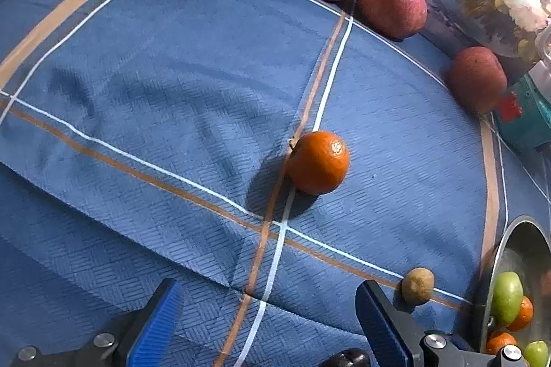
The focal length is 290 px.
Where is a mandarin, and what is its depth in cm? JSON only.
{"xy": [317, 161], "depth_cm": 14.7}
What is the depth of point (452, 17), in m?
0.250
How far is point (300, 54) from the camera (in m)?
0.204
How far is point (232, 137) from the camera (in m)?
0.168
